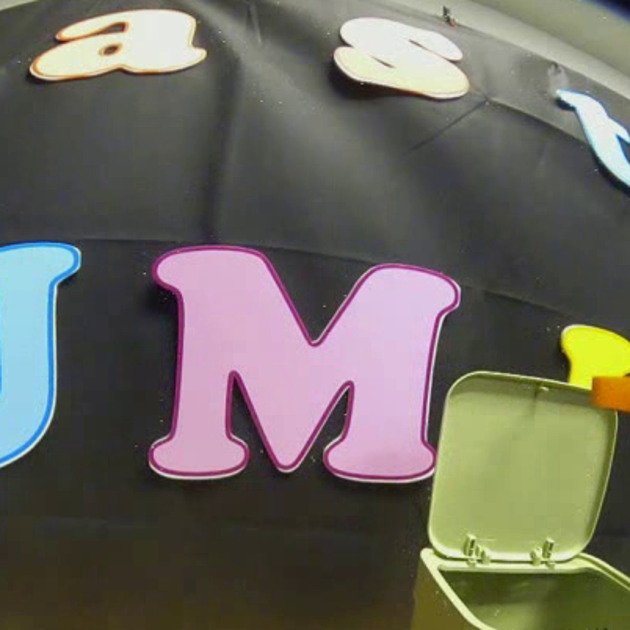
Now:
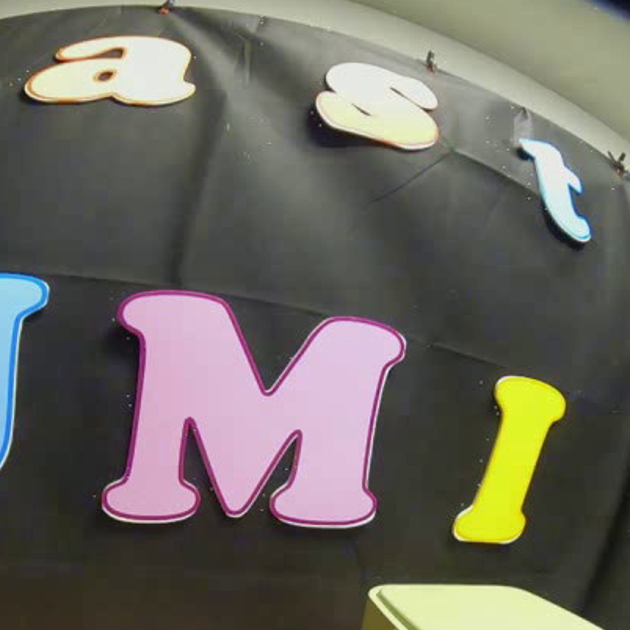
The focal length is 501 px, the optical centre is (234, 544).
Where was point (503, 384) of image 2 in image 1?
[569, 333]
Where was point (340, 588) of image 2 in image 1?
[401, 543]
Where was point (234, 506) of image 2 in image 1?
[285, 461]
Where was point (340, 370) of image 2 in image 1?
[391, 319]
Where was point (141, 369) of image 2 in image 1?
[180, 325]
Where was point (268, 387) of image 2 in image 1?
[315, 338]
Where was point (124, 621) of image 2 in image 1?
[179, 581]
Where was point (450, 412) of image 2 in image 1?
[513, 361]
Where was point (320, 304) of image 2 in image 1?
[364, 252]
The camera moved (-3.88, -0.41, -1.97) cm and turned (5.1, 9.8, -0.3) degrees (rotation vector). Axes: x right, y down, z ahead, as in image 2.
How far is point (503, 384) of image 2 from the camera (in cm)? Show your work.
In image 1: (569, 333)
Lens distortion: too large to triangulate
Estimated depth ≈ 65.4 cm
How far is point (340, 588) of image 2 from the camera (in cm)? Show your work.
In image 1: (401, 543)
Lens distortion: too large to triangulate
Estimated depth ≈ 70.6 cm
